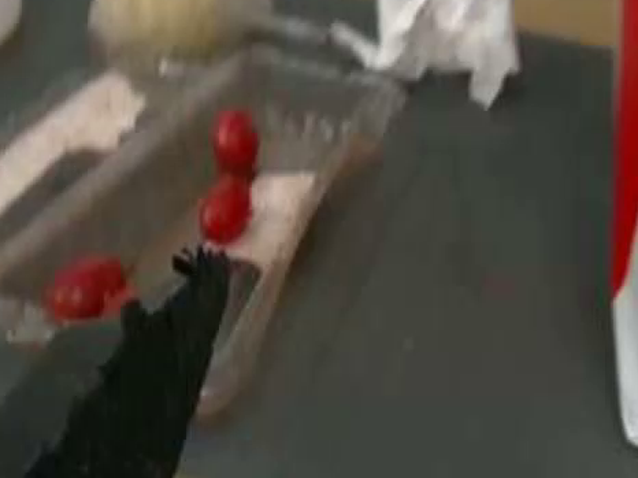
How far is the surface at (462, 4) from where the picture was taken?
45.4 centimetres
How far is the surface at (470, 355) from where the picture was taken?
27.3 centimetres
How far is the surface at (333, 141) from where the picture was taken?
38.5 centimetres
